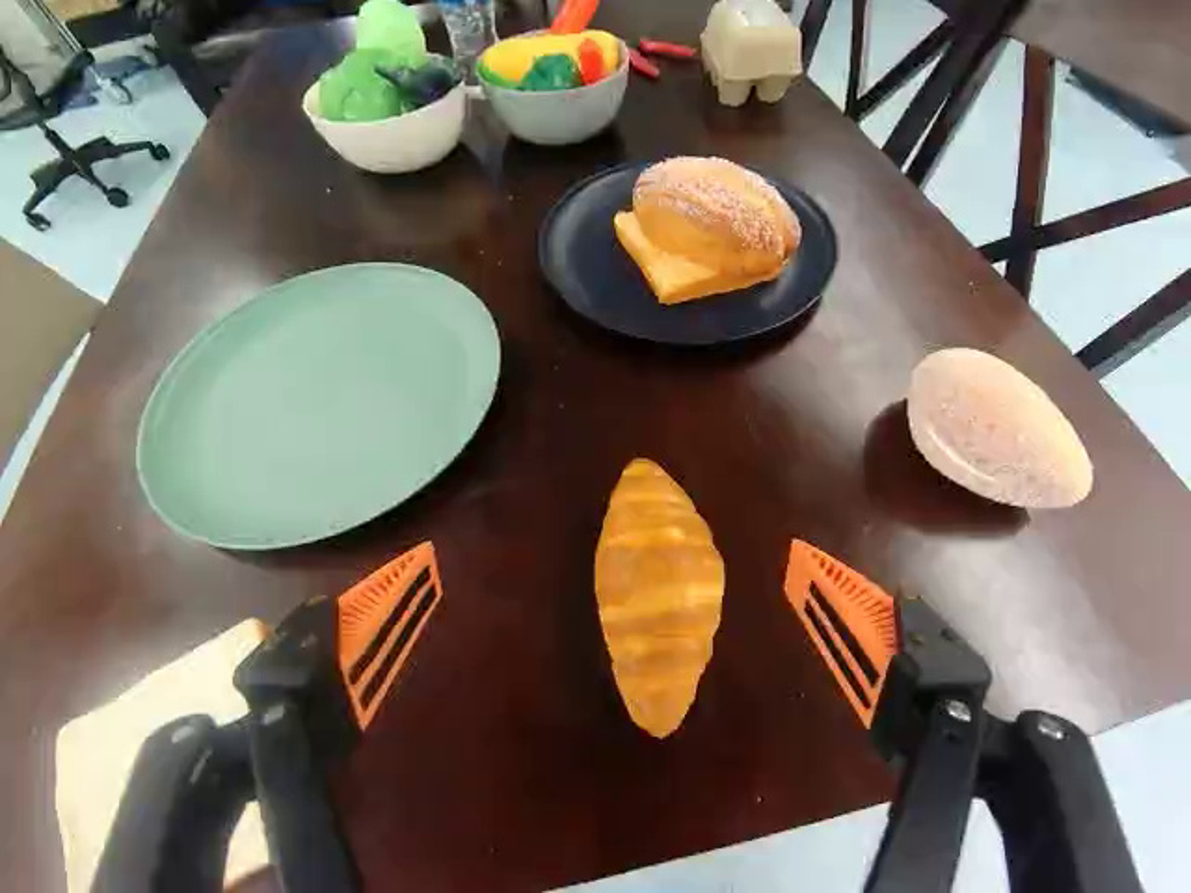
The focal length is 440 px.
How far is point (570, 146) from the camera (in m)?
0.482
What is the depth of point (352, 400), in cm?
31.5
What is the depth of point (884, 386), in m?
0.313
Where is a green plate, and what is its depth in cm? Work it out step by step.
Pixel: (319, 404)
Edges: (155, 510), (481, 302)
Apparent size = √((481 - 155)² + (510 - 302)²) = 387 px
True size ≈ 25.1 cm
Distance from the camera = focal length · true size / apparent size = 440 · 25.1 / 387 = 28.5 cm
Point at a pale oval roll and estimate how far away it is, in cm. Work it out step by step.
Pixel: (1005, 432)
Edges: (962, 487), (1035, 384)
Apparent size = √((1035 - 962)² + (487 - 384)²) = 126 px
True size ≈ 6.8 cm
Distance from the camera = focal length · true size / apparent size = 440 · 6.8 / 126 = 23.7 cm
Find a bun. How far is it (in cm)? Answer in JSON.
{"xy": [719, 209], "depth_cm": 30.4}
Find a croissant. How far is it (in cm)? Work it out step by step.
Pixel: (661, 594)
Edges: (659, 466), (659, 737)
Apparent size = 737 - 466 = 271 px
True size ≈ 13.6 cm
Distance from the camera = focal length · true size / apparent size = 440 · 13.6 / 271 = 22.1 cm
